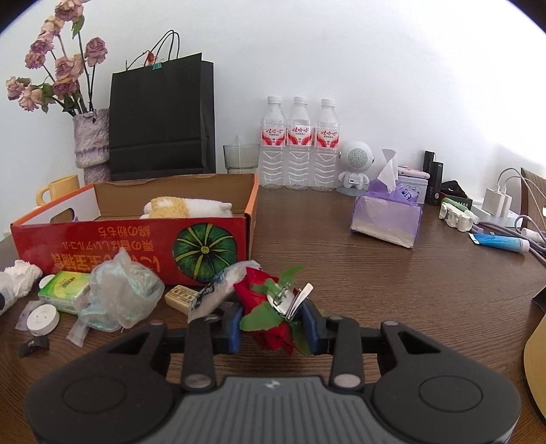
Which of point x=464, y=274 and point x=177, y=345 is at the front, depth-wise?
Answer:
Point x=177, y=345.
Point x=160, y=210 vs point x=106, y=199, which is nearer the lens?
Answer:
Point x=160, y=210.
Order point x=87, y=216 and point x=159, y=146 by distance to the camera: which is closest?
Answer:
Point x=87, y=216.
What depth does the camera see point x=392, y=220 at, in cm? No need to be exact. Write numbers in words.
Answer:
Thirty-three centimetres.
